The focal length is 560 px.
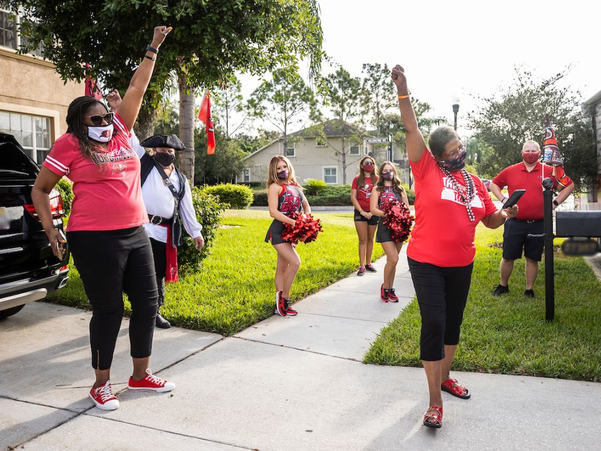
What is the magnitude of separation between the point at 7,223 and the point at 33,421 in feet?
5.67

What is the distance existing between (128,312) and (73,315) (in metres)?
0.60

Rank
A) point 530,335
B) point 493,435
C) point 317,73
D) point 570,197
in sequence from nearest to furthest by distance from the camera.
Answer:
1. point 493,435
2. point 530,335
3. point 317,73
4. point 570,197

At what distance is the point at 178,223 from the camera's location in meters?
5.24

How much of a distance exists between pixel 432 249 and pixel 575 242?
381 centimetres

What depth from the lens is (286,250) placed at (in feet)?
20.3

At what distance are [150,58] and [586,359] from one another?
4.17 meters

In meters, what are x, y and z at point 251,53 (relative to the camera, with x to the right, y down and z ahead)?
(-0.53, -1.88, 6.09)

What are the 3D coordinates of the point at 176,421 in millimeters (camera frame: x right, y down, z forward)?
(-792, 1257, 3547)

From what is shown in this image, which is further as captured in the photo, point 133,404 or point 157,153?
point 157,153

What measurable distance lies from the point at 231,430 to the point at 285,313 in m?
2.87

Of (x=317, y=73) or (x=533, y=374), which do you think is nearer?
(x=533, y=374)

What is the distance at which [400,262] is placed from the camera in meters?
10.9

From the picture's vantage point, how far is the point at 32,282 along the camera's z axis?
451 centimetres

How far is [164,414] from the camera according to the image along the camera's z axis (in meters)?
3.65

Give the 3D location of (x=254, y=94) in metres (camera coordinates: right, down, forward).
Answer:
(-3.96, -11.19, 47.83)

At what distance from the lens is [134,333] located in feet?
12.9

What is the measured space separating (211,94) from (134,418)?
7.12m

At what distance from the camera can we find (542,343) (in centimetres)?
519

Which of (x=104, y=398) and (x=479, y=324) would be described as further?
(x=479, y=324)

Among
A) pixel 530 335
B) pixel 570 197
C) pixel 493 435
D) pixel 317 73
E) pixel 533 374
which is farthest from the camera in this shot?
pixel 570 197

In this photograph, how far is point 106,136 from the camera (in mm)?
3581

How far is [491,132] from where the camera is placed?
16534mm
